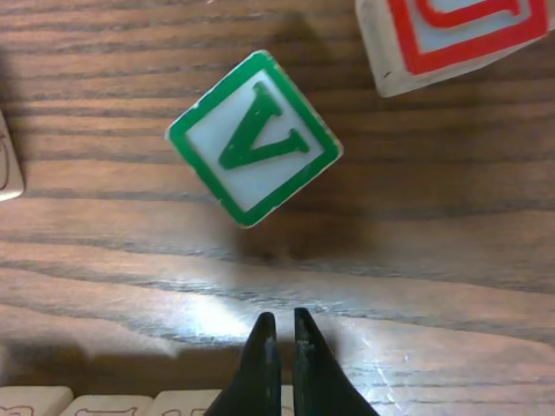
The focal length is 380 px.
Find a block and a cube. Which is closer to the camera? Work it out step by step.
Block: pixel (258, 145), depth ≈ 8.4 cm
Cube: pixel (14, 400), depth ≈ 12.4 cm
Compare the depths: 8.4 < 12.4
Closer to the camera: block
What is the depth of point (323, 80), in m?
0.110
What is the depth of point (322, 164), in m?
0.083
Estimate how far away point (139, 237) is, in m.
0.121
